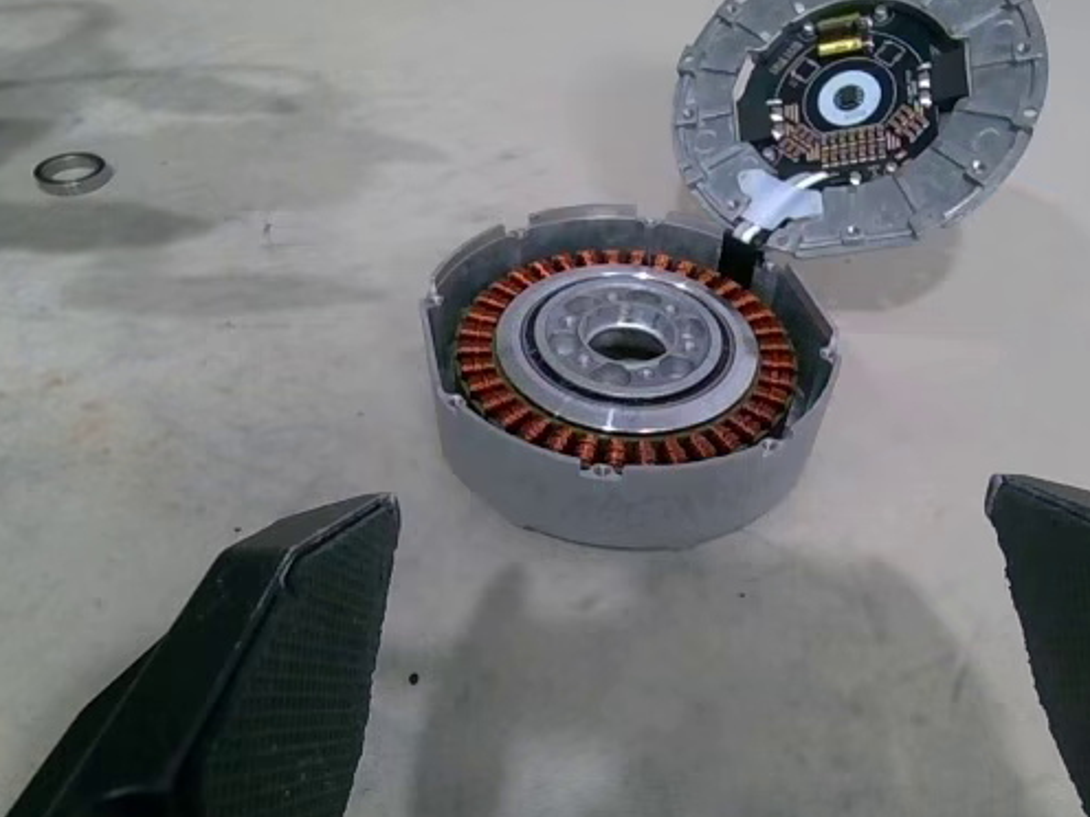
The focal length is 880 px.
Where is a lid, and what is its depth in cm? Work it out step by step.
Location: (860, 93)
Edges: (676, 125), (1046, 61)
Size in pixels = √((1046 - 676)² + (125 - 61)²) = 375 px
Physical size ≈ 8.6 cm
Depth = focal length · physical size / size in pixels = 880 · 8.6 / 375 = 20.2 cm
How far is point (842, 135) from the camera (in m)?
0.21
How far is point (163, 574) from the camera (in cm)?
16.9
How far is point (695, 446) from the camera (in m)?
0.17
